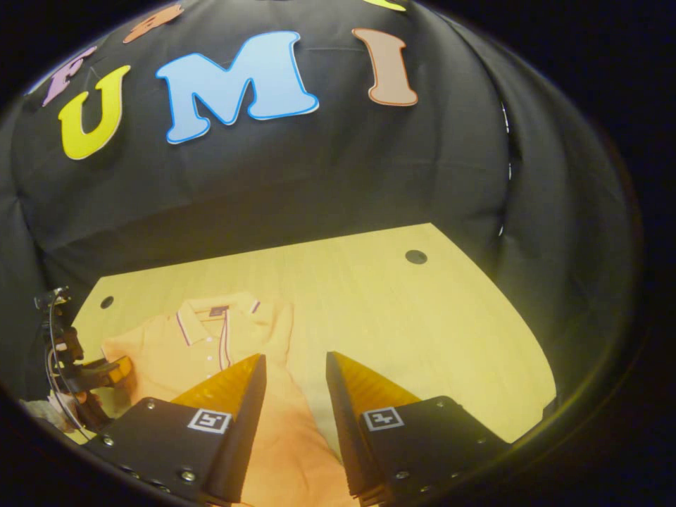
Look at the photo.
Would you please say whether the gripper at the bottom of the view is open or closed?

It is open.

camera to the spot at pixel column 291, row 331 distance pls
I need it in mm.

Approx. 364 mm.

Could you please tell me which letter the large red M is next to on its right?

The M is actually blue; it's next to an I.

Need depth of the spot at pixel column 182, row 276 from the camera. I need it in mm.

Approx. 492 mm.

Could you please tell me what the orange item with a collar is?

A polo shirt.

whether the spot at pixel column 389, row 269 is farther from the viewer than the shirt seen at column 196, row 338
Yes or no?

Yes.

